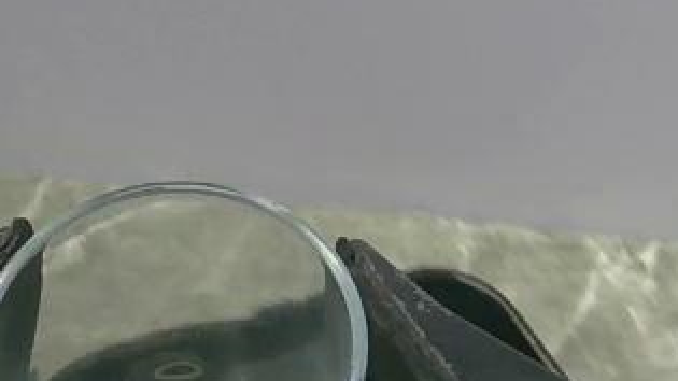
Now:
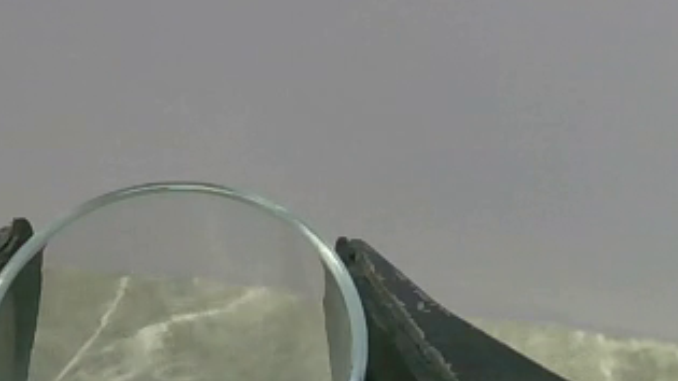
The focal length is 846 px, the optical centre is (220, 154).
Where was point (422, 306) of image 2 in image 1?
on the gripper
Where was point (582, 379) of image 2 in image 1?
[442, 256]
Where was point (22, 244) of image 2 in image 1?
on the gripper
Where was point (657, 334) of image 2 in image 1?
[509, 218]
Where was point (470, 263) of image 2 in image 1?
[343, 157]
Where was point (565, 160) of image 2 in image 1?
[411, 55]
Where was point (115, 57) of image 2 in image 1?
out of view
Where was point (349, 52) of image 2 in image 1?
out of view
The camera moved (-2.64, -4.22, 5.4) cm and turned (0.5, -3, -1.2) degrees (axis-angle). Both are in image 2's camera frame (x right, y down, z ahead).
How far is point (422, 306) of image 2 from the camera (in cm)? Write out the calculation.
Same point in image 1: it moves with the camera, so can't triangulate
Depth: about 10.7 cm
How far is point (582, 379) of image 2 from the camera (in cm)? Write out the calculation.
Same point in image 1: (442, 256)
Lens distortion: small
Without the rotation = (442, 256) rotated by (-0.5, 3, 1.2) degrees = (488, 270)
Parallax in y = 270 - 379 = -109 px
Pixels from centre = 270 - 154 = 116 px
Depth = (focal length * move down - pixels from centre * move ahead) / parallax = (846 * (-4.22) - 116 * 5.4) / (-109) = (-3570.12 - 626.4) / (-109) = -4196.52 / (-109) = 38.5 cm
